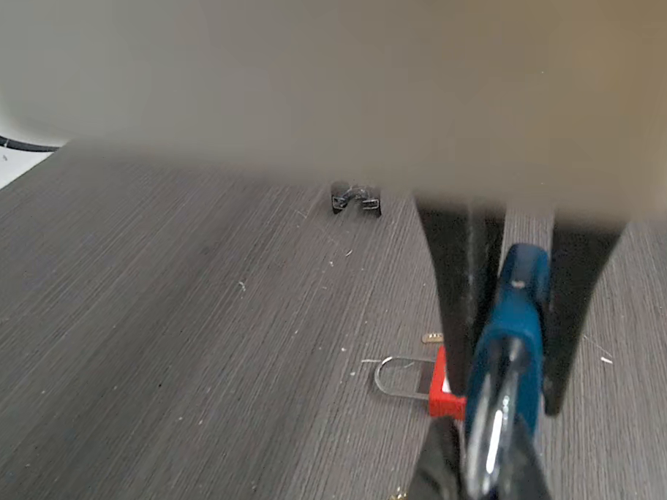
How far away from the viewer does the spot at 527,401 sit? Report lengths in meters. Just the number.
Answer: 0.090
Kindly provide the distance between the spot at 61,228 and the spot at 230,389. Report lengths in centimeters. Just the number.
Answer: 27.2
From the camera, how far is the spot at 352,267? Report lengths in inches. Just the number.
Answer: 17.8
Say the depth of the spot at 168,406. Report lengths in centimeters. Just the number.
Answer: 39.4
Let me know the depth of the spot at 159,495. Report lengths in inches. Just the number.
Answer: 13.9
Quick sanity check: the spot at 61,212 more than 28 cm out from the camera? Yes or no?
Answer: Yes
